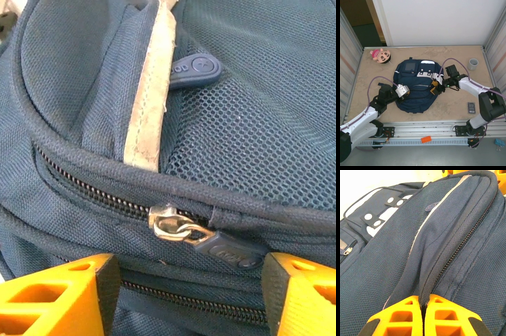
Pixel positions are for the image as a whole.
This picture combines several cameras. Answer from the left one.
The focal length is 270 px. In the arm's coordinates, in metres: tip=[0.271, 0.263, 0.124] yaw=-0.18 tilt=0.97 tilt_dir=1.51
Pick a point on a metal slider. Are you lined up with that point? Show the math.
Metal slider: at (171, 227)
Going straight down, the gripper lands at: (197, 272)
Offset right in the picture ≈ -0.005 m
Offset up in the picture ≈ 0.010 m
Picture right, in the arm's axes = (cos(yaw), sin(yaw)) = (cos(-0.18), sin(-0.18)) = (0.984, -0.179)
Picture up, in the arm's axes = (-sin(yaw), cos(yaw)) = (0.179, 0.984)
Move = offset right × picture right + offset up × picture up = -0.005 × (0.984, -0.179) + 0.010 × (0.179, 0.984) = (-0.003, 0.011) m
Target = tip + move = (0.271, 0.263) + (-0.003, 0.011) = (0.268, 0.274) m
Distance to move = √((-0.003)² + 0.011²) = 0.011 m
Lined up (within 0.02 m)? 0.011 < 0.02, so yes
